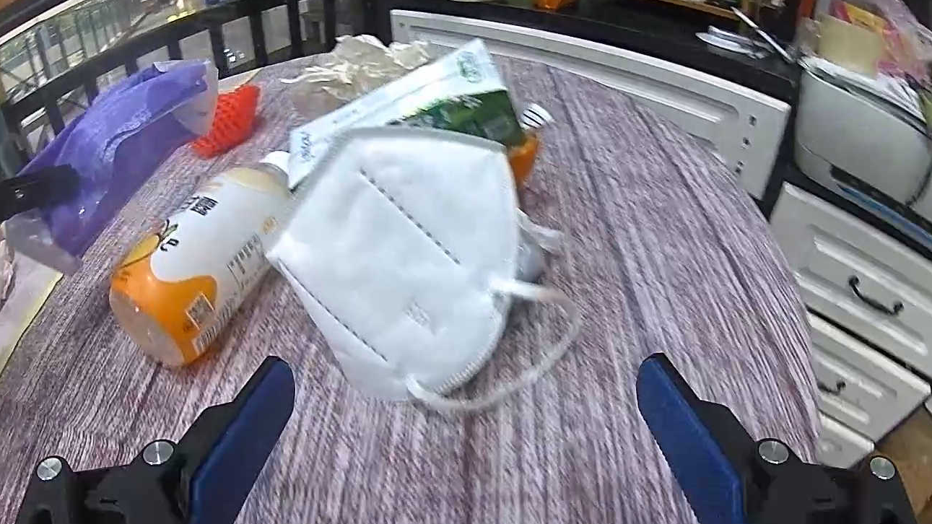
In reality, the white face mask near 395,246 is 9.7 centimetres wide.
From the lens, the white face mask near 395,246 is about 17.1 centimetres away.
